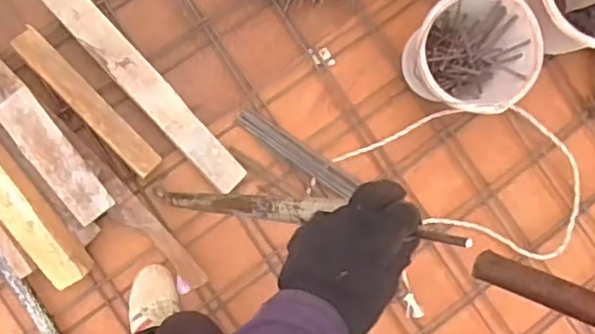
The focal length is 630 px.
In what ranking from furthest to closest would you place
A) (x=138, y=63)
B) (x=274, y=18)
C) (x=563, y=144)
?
(x=563, y=144) → (x=274, y=18) → (x=138, y=63)

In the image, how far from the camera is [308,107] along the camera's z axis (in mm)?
1335

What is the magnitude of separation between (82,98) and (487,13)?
2.651 feet

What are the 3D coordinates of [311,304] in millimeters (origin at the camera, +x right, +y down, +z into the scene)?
(10, 100, 454)

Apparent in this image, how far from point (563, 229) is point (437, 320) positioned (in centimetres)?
35.1

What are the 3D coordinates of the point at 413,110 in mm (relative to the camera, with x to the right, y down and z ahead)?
(244, -120, 1381)

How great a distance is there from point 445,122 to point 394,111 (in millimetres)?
111

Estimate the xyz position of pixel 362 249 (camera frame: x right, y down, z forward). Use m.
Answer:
(0.047, 0.060, 0.466)

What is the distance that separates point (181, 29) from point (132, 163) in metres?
0.316

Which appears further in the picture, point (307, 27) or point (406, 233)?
point (307, 27)

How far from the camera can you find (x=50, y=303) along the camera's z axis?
111.8 cm

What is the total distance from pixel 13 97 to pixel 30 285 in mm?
344

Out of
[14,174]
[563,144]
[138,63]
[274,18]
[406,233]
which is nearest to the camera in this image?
[406,233]

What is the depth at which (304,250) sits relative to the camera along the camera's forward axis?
48.6 centimetres

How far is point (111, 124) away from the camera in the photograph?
112.7cm

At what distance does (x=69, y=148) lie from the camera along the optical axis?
1.084 meters

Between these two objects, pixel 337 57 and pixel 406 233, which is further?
pixel 337 57

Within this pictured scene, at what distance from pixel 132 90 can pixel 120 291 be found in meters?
0.396

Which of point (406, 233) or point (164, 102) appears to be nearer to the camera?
point (406, 233)

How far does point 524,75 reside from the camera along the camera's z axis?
4.286ft

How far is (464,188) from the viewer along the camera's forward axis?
4.597ft

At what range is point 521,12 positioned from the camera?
1292mm

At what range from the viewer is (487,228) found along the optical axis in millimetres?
1405
